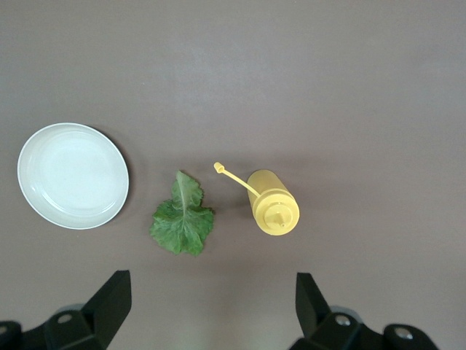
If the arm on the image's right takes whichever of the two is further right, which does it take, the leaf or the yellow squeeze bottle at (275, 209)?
The yellow squeeze bottle

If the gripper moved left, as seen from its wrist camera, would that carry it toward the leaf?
Yes

